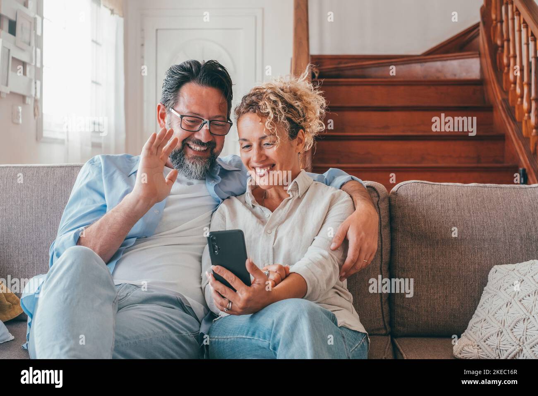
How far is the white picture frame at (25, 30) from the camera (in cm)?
278.7
